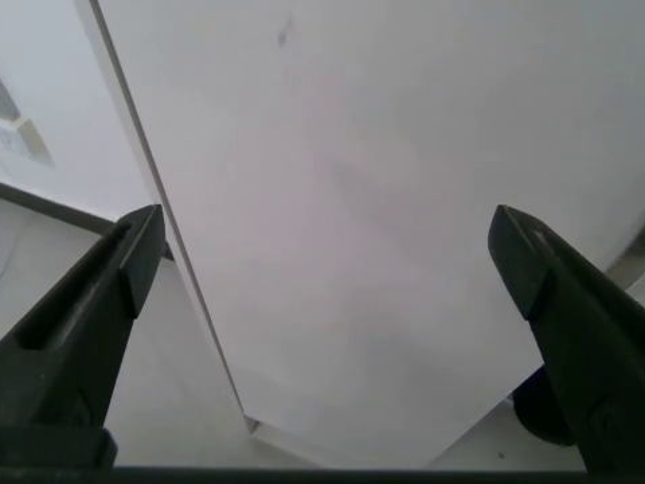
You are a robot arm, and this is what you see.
The z-distance from the camera to the spot at (425, 187) is 222 millimeters.
The distance from the camera to the door panel at (383, 202) is 239 millimeters.
Seen from the camera, of the spot at (535, 36) and the spot at (644, 258) the further one is the spot at (644, 258).
The depth at the spot at (239, 367) is 534 millimeters.
The depth of the spot at (168, 85) is 225 millimeters.
Going straight from the spot at (67, 401) to the door panel at (383, 202) covers 190 millimeters.
